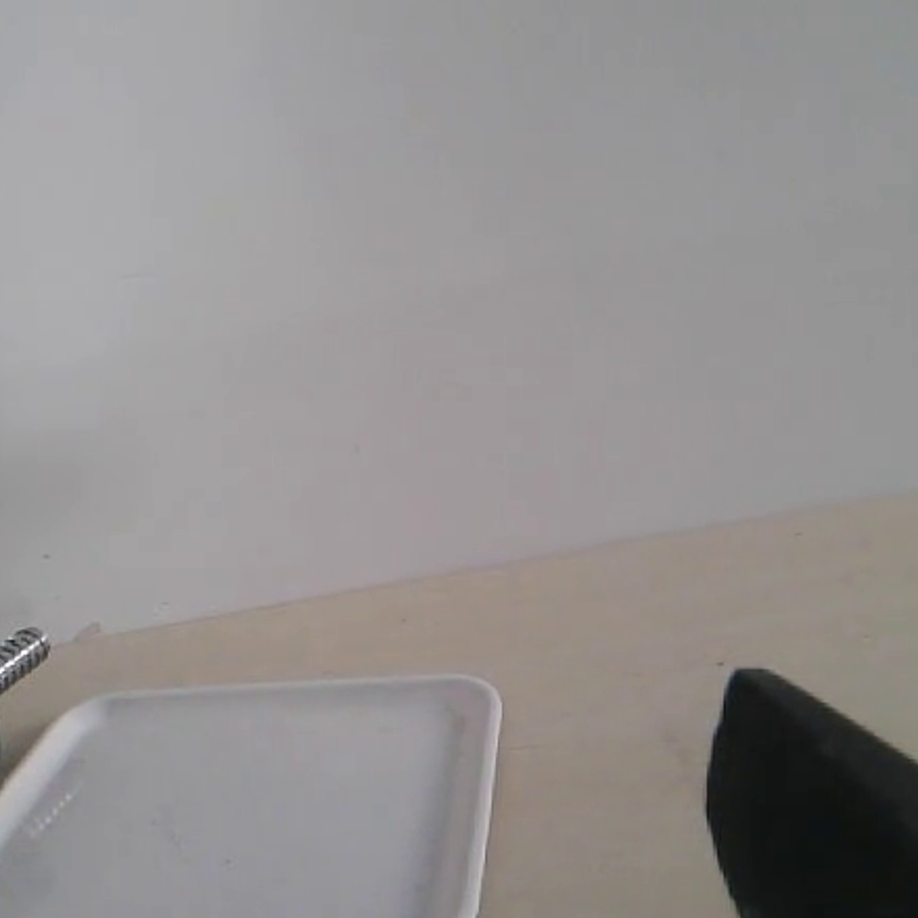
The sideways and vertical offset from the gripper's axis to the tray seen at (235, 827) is 0.044 m left and 0.268 m down.
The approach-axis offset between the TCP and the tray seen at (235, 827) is 0.302 m.
